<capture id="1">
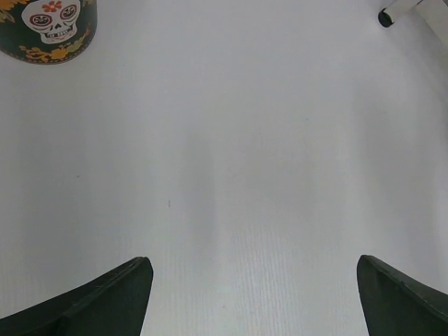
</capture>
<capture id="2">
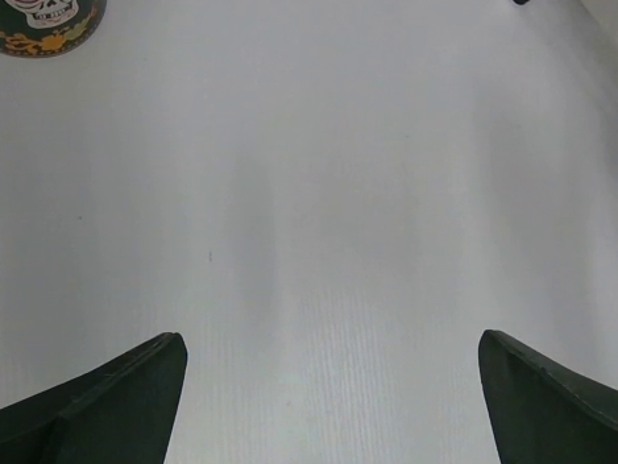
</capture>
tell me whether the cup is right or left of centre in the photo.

left

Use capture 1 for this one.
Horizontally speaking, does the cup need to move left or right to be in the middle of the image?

right

